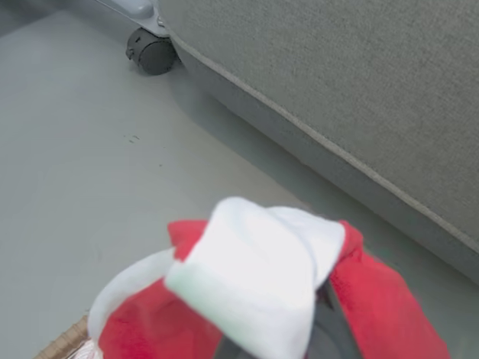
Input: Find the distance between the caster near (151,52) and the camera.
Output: 491 millimeters.
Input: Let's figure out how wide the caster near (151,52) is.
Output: 62 millimeters.
